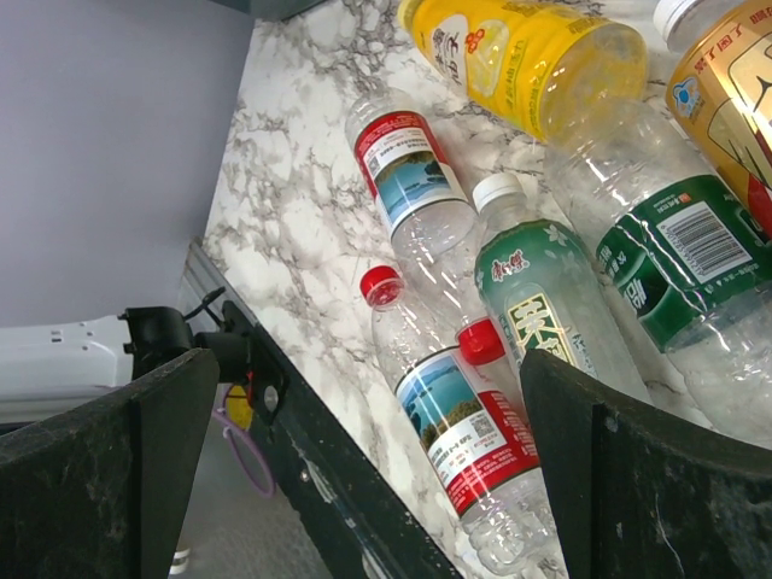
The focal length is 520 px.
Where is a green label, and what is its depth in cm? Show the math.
Pixel: (685, 252)
Endpoints: (648, 199), (722, 303)
Apparent size = √((722 − 648)² + (303 − 199)²) = 128 px
True size ≈ 5.3 cm
Depth = focal length × true size / apparent size = 520 × 5.3 / 128 = 21.5 cm
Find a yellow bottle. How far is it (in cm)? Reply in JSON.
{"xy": [537, 59], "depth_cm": 26.6}
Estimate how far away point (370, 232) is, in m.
0.484
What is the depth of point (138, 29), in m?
0.682
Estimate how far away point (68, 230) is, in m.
0.744
